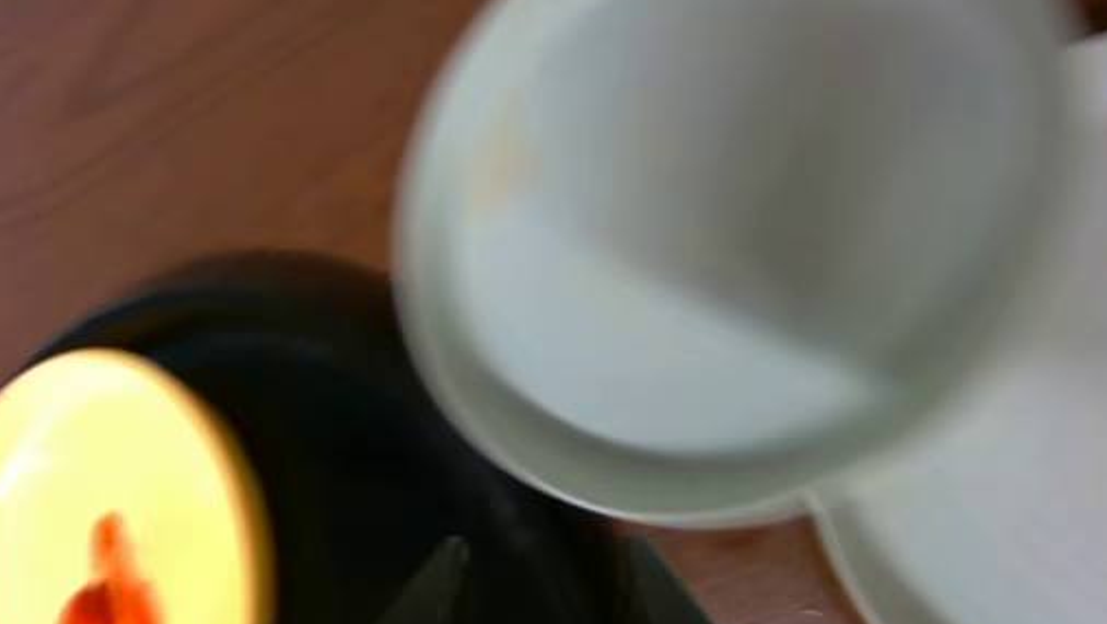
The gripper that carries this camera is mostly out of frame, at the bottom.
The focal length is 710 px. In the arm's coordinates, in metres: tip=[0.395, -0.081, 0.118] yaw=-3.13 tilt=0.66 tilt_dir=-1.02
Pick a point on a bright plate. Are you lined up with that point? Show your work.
Bright plate: pixel (1040, 557)
Going straight down, the gripper lands at: (691, 508)
Offset right in the image ≈ 0.087 m
Offset up in the image ≈ -0.008 m
Image right, in the arm's axes = (cos(yaw), sin(yaw)) = (cos(-3.13), sin(-3.13)) = (-1.000, -0.012)
Image up, in the arm's axes = (-sin(yaw), cos(yaw)) = (0.012, -1.000)
Move = offset right * image right + offset up * image up = 0.087 * (-1.000, -0.012) + (-0.008) * (0.012, -1.000) = (-0.087, 0.007) m
Goal = tip + move = (0.395, -0.081) + (-0.087, 0.007) = (0.308, -0.074) m
Distance to move = sqrt((-0.087)^2 + 0.007^2) = 0.087 m
Lined up (within 0.02 m)? 0.087 >= 0.02, so no
